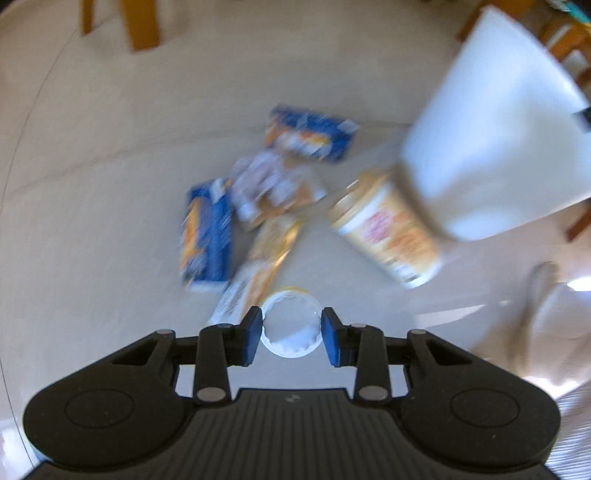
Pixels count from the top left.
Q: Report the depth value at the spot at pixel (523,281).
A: 0.369 m
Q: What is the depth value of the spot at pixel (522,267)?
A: 0.377 m
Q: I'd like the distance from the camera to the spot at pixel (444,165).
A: 0.265 m
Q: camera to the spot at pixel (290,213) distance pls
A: 0.313 m
